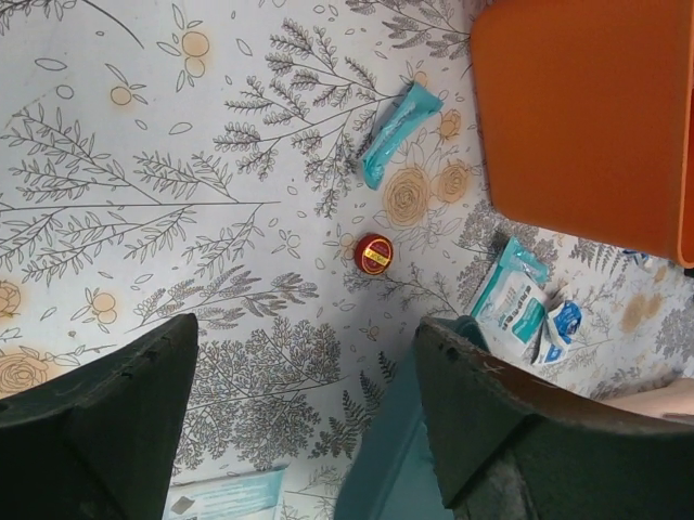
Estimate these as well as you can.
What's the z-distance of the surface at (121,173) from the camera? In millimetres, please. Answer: 209
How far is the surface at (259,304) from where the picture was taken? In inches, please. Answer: 10.6
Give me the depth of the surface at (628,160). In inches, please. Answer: 9.9
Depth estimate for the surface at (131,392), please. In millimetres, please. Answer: 92
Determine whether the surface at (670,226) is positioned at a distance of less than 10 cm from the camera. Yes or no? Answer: no
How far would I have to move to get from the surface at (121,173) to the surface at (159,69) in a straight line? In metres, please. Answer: 0.051
